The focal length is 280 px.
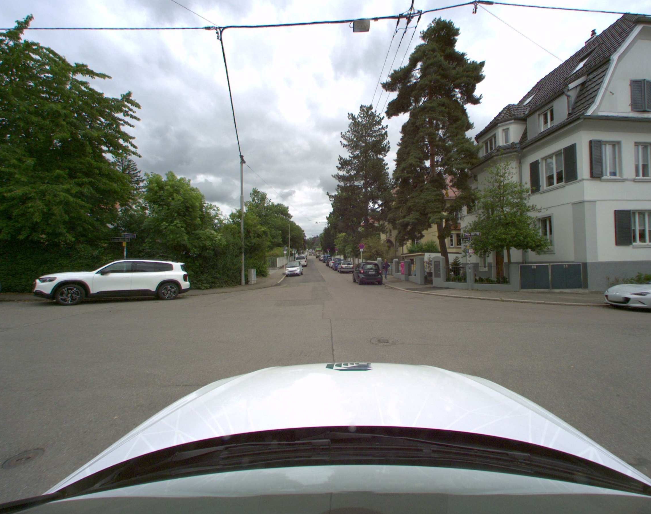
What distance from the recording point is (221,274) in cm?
1791

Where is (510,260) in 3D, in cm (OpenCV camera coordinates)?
(1131, 20, 1603)

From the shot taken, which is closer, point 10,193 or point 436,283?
point 10,193

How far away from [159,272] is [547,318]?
13664mm

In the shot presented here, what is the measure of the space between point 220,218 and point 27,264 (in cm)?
845

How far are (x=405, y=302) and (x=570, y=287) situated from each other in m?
8.82

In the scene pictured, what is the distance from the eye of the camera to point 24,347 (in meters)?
5.44

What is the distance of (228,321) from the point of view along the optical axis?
740 centimetres

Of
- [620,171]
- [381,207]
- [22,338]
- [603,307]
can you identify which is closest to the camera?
[22,338]

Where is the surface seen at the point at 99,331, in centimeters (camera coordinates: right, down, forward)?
(-501, 164, 656)

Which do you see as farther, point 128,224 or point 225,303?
point 128,224

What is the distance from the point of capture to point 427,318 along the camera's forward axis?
7385 mm

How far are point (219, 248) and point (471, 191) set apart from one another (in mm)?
15593

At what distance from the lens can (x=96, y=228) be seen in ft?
48.1

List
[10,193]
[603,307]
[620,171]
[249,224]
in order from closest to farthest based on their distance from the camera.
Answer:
[603,307], [10,193], [620,171], [249,224]

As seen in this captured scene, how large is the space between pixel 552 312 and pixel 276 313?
8.36 metres

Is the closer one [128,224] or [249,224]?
[128,224]

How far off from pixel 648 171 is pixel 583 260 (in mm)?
5934

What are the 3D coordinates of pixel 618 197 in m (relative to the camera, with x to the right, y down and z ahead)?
(14.24, -2.84, 12.43)

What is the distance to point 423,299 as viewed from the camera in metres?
11.3

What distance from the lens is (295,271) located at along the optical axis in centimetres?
2879

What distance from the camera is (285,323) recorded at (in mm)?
6563

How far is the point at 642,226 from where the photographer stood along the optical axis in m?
12.7
